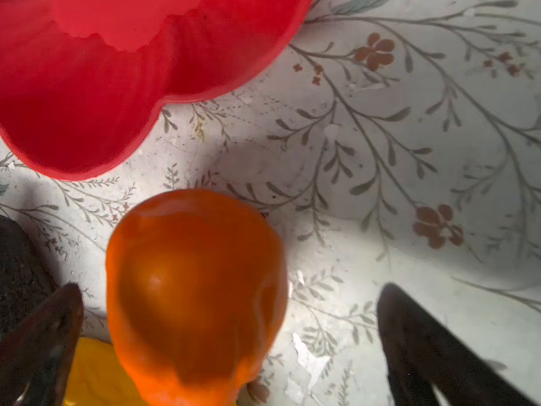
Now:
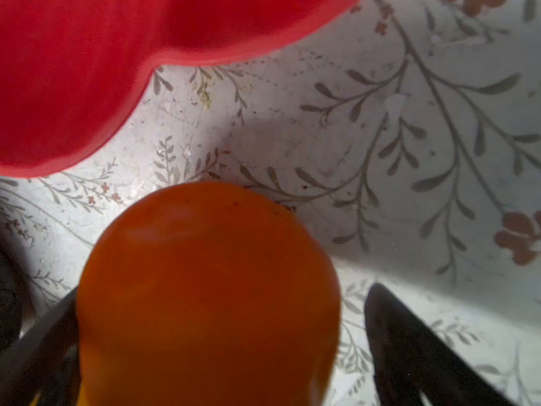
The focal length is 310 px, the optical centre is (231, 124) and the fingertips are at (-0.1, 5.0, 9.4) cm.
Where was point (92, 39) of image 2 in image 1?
[124, 91]
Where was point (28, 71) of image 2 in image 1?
[83, 111]
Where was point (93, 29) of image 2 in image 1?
[125, 85]
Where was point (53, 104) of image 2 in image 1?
[98, 132]
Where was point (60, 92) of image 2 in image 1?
[103, 125]
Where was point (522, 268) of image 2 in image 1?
[437, 251]
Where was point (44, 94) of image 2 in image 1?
[93, 126]
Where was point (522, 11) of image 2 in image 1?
[404, 66]
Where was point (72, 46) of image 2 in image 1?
[111, 96]
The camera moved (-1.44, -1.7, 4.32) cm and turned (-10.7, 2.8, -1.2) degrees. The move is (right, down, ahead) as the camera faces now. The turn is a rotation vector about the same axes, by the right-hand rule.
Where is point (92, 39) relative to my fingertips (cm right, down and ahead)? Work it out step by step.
Same point in image 1: (124, 91)
Lens distortion: small, but non-square pixels can throw off triangulation
Depth ≈ 10.7 cm
Right of the camera ≈ -4.8 cm
Down from the camera ≈ -2.7 cm
Offset = (right, down, depth) − fingertips = (-4.8, -2.7, 10.7) − (-0.1, 5.0, 9.4) = (-4.7, -7.7, 1.3) cm
Between the fingers? no
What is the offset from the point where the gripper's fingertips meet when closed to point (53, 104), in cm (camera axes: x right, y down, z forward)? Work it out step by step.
Same point in image 1: (98, 132)
Lens distortion: small
Corrected for the turn = (98, 132) rotated by (10.7, -2.8, 1.2) degrees = (78, 70)
Shift in y = 70 − 104 = -34 px
Pixels from centre = 70 − 124 = -54 px
Depth = (focal length × move down − pixels from centre × move ahead) / shift = (310 × (-1.7) − (-54) × 4.32) / (-34) = (-527 − (-233.28)) / (-34) = -293.72 / (-34) = 8.6 cm
Right of the camera = (x − centre x) × depth / focal length = (53 − 231) × 8.6 / 310 = -4.9 cm
Down from the camera = (y − centre y) × depth / focal length = (104 − 124) × 8.6 / 310 = -0.6 cm
Offset = (right, down, depth) − fingertips = (-4.9, -0.6, 8.6) − (-0.1, 5.0, 9.4) = (-4.8, -5.6, -0.8) cm
Between the fingers? no
